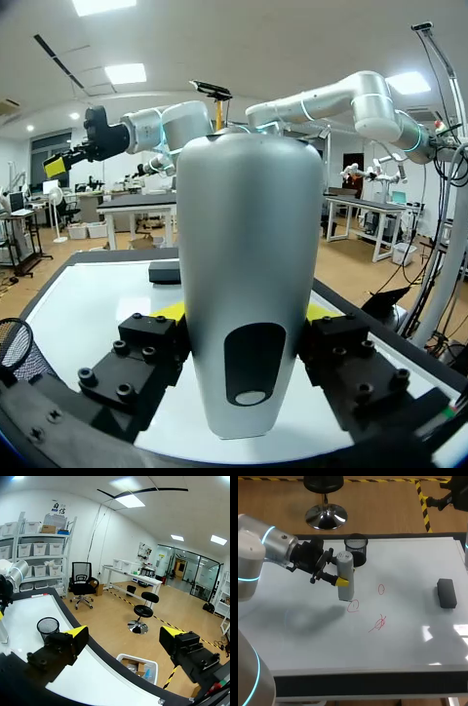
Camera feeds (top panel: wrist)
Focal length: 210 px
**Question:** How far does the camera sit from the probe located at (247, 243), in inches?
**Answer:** 2.5 in

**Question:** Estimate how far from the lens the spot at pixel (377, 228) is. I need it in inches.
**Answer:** 119.9 in

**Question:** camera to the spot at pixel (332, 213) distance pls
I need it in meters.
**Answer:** 3.229 m

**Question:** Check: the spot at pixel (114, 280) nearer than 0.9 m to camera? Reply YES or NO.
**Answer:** YES

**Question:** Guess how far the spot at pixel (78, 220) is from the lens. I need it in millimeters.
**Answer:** 3630 mm

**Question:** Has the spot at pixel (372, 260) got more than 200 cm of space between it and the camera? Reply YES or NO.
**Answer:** YES

